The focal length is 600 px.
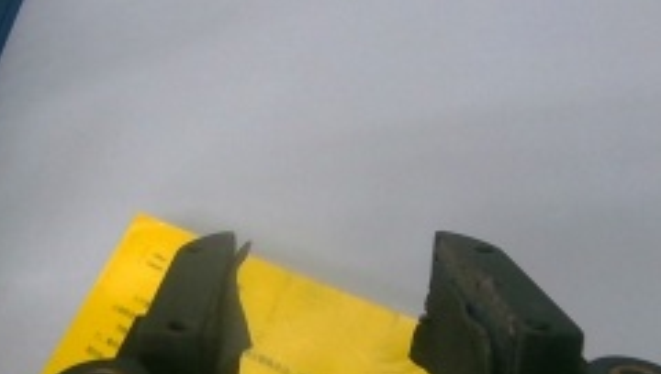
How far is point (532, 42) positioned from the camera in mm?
236

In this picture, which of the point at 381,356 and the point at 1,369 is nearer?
the point at 381,356

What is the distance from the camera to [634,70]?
21.6 cm

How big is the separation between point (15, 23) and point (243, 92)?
0.639 ft

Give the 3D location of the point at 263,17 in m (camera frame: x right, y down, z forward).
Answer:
(-0.033, -0.081, 0.293)

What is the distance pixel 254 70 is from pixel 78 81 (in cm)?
10.7

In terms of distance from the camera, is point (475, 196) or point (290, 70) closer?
point (475, 196)

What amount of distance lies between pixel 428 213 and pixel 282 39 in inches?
4.63

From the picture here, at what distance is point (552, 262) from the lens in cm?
18.7

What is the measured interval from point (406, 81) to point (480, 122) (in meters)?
0.037

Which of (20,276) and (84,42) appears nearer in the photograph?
(20,276)

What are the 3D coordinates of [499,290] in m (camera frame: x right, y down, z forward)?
(0.022, 0.014, 0.081)

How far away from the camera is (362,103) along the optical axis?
244 mm

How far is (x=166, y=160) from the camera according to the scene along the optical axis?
260 millimetres

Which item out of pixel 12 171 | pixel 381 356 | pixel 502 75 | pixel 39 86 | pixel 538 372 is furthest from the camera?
pixel 39 86

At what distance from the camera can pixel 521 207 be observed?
20.0cm

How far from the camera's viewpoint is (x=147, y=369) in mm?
69

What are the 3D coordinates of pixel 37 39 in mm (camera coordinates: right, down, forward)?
(-174, -87, 348)

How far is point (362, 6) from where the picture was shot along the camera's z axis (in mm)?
275

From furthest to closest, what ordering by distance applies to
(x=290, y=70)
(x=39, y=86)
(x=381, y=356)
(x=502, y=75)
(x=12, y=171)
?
(x=39, y=86)
(x=12, y=171)
(x=290, y=70)
(x=502, y=75)
(x=381, y=356)

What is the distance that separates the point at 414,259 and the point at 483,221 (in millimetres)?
26

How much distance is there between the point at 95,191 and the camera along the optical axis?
26.5 cm
